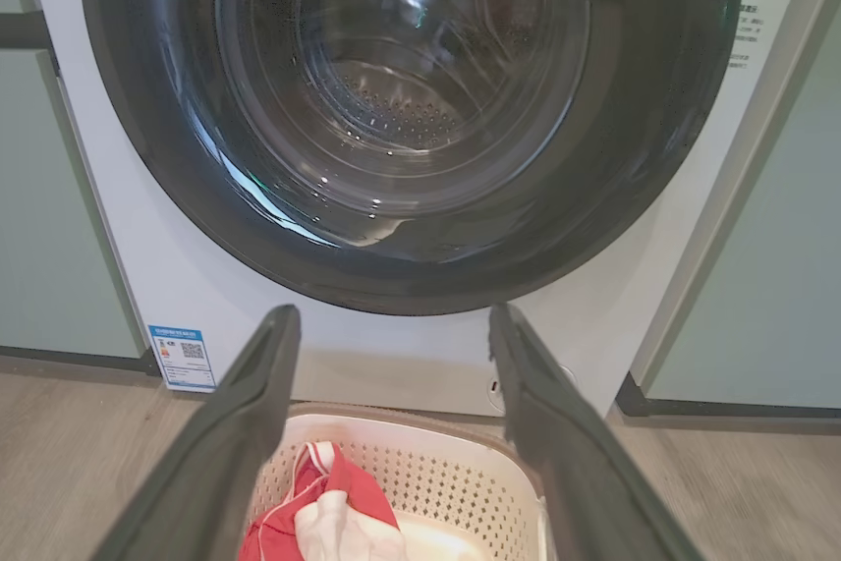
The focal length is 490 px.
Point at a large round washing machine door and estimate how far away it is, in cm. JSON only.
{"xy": [176, 166], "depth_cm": 43.9}
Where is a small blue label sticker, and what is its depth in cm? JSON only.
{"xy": [180, 358], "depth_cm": 63.0}
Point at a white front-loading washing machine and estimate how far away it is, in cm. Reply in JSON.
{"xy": [156, 246], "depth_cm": 52.8}
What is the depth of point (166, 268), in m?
0.55
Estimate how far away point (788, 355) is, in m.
0.58
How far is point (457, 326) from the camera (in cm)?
56.7
